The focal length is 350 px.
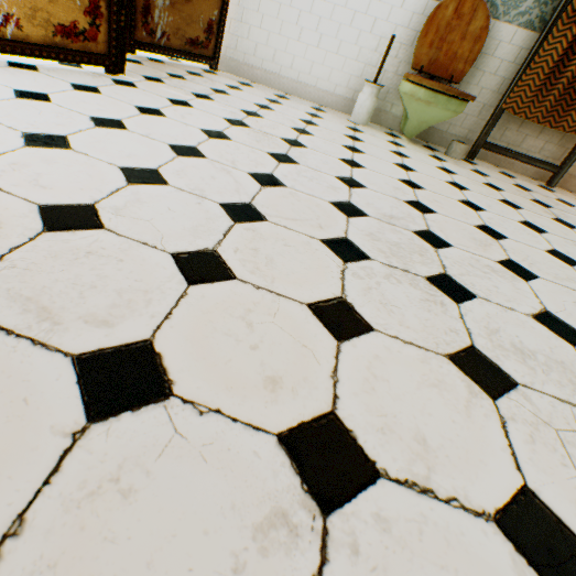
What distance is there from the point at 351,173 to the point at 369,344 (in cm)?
149

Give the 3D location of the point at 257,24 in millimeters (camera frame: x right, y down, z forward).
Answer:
(-336, -2811, 3603)

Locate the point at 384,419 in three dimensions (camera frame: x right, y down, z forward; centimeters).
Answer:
(20, 28, 78)

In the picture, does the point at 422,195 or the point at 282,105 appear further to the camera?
the point at 282,105

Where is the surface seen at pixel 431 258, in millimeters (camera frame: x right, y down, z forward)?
(590, -129, 1515)

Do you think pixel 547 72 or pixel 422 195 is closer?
pixel 422 195

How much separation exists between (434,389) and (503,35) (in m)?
4.01

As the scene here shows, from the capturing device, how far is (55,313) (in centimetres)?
71

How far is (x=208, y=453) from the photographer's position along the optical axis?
0.60 meters

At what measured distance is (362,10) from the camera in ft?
11.2

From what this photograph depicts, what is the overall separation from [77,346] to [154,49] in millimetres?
3690

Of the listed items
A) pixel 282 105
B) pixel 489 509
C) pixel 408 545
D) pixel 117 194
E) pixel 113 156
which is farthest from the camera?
pixel 282 105

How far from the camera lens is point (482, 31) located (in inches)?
129

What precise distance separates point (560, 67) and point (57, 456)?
455 cm

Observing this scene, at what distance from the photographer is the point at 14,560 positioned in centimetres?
42

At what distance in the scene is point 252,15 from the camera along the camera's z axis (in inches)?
140

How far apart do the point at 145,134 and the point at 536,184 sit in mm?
3949

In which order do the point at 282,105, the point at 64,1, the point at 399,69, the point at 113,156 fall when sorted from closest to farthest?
1. the point at 113,156
2. the point at 64,1
3. the point at 282,105
4. the point at 399,69

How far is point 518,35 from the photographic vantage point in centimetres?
338

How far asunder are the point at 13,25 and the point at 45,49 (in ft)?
0.59

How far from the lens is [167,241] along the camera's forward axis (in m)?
1.02

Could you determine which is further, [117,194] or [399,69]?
[399,69]

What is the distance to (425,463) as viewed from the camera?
73 centimetres
